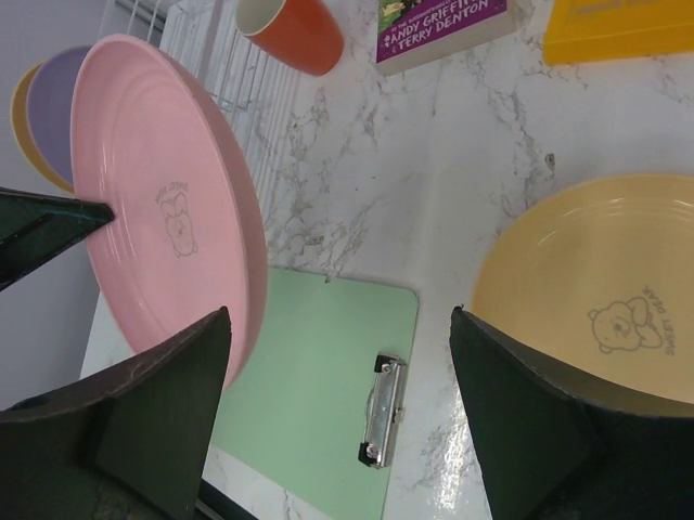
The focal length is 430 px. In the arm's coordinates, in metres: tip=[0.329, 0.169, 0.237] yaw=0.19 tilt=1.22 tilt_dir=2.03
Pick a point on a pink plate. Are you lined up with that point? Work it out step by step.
Pink plate: at (163, 206)
Where the gripper would land if lowered vertically: (511, 349)
Offset right in the picture ≈ -0.141 m
Offset up in the picture ≈ 0.082 m
Picture right, in the arm's axes = (cos(yaw), sin(yaw)) = (cos(0.19), sin(0.19)) = (0.982, 0.189)
Picture up, in the arm's axes = (-sin(yaw), cos(yaw)) = (-0.189, 0.982)
Move = offset right × picture right + offset up × picture up = -0.141 × (0.982, 0.189) + 0.082 × (-0.189, 0.982) = (-0.154, 0.054) m
Target = tip + move = (0.329, 0.169) + (-0.154, 0.054) = (0.175, 0.223) m
Length of the move = √((-0.154)² + 0.054²) = 0.163 m
Lined up (within 0.02 m)? 0.163 ≥ 0.02, so no
